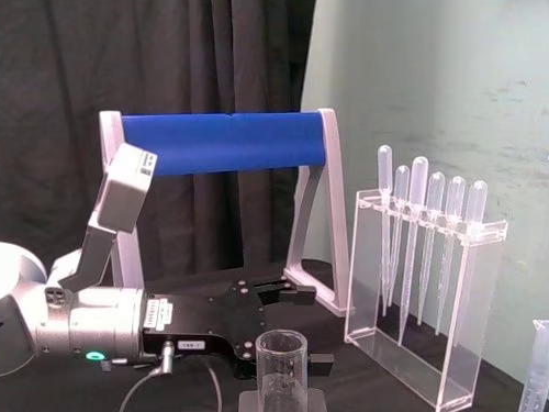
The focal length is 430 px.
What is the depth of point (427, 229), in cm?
42.8
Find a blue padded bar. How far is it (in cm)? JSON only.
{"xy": [205, 143], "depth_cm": 51.5}
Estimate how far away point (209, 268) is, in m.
1.09
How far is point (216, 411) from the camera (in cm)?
43.0
